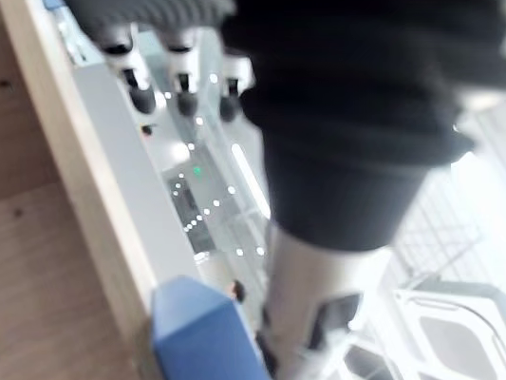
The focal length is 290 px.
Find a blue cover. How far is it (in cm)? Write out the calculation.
Position in the image: (205, 349)
Opposite edges: (160, 362), (247, 328)
Size in the image = sqrt((247 - 160)**2 + (362 - 328)**2) = 93 px
Actual size ~ 3.3 cm
Depth = focal length * actual size / size in the image = 290 * 3.3 / 93 = 10.3 cm
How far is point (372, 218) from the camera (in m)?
0.07
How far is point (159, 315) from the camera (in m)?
0.12
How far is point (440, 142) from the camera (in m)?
0.06
